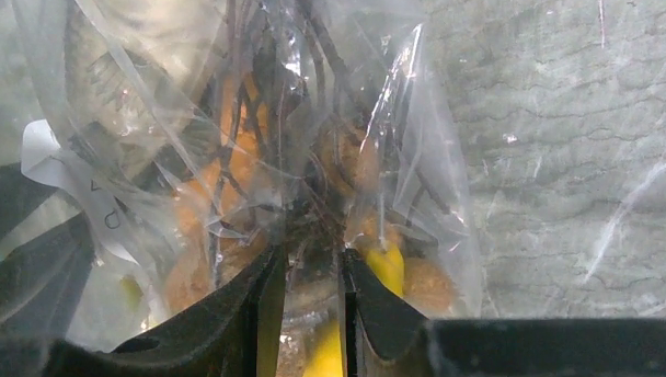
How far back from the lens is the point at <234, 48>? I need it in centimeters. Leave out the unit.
16
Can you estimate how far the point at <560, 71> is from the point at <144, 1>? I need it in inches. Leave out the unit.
5
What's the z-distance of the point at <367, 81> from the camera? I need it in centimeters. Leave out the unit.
15
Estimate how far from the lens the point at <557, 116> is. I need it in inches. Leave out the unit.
5
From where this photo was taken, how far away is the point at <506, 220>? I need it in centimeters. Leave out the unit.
15
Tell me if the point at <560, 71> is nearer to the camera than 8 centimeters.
Nope
